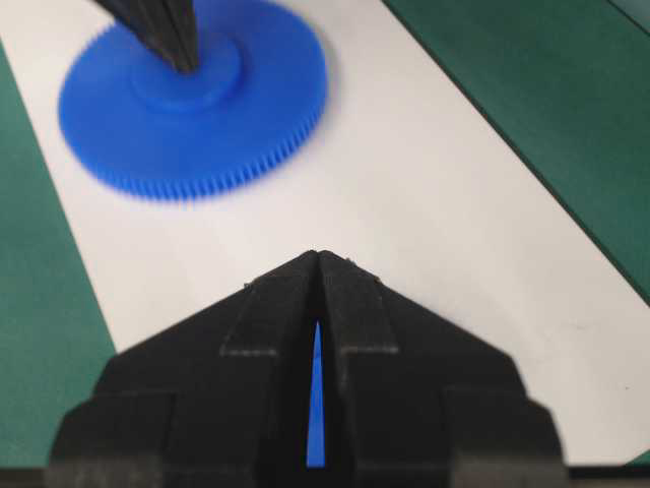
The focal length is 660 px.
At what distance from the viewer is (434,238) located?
32.9cm

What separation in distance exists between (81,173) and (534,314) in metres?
0.258

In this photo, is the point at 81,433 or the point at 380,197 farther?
the point at 380,197

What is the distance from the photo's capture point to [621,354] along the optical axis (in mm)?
291

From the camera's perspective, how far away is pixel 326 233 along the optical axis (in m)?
0.337

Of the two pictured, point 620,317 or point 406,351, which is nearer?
point 406,351

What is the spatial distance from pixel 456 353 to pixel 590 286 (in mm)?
245

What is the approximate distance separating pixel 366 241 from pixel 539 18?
186 millimetres

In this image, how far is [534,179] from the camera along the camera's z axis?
1.115 ft

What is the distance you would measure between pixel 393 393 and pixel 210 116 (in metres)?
0.310

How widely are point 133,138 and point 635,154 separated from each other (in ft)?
0.880

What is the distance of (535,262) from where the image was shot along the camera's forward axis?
1.039 feet

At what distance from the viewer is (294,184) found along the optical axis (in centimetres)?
35.5

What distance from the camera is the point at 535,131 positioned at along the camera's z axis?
357 millimetres

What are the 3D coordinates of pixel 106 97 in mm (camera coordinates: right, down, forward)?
(-124, -90, 380)

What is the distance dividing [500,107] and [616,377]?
16.1 cm

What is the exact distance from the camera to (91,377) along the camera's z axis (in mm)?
319

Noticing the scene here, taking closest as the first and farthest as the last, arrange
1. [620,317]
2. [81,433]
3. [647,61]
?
[81,433] → [620,317] → [647,61]

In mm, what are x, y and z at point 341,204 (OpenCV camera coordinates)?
(11, -25, 345)

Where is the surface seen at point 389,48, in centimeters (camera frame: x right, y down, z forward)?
(4.1, -12.3, 39.6)

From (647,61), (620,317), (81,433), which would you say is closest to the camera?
(81,433)

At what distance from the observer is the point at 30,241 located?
36.2cm

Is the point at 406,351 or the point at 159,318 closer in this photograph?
the point at 406,351
